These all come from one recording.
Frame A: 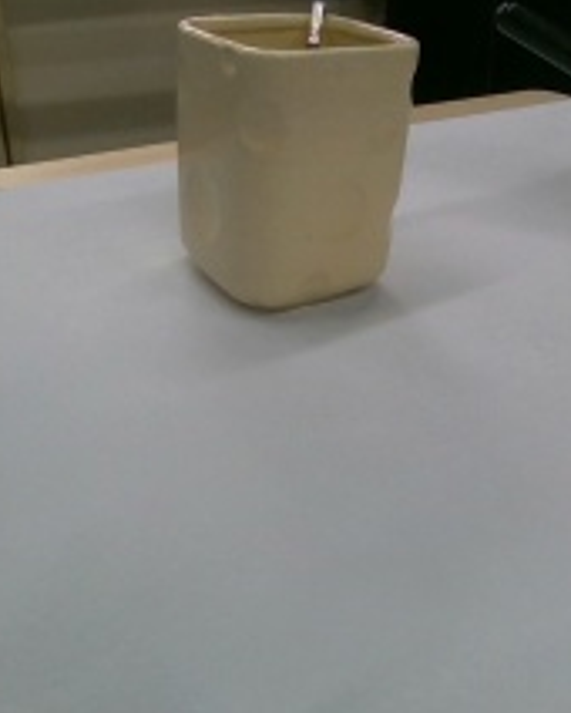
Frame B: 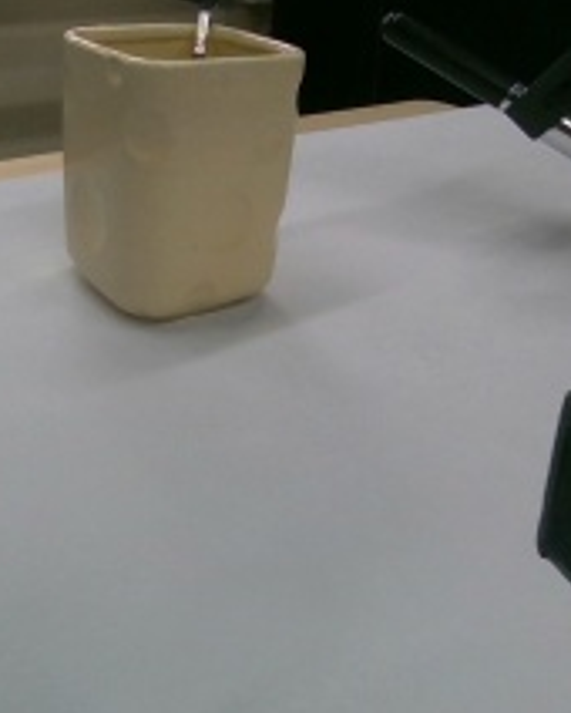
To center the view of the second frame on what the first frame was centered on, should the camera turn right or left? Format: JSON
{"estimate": "left"}
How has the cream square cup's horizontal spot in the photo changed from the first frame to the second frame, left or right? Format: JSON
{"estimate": "left"}
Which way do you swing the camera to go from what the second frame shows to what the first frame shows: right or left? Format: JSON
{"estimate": "left"}
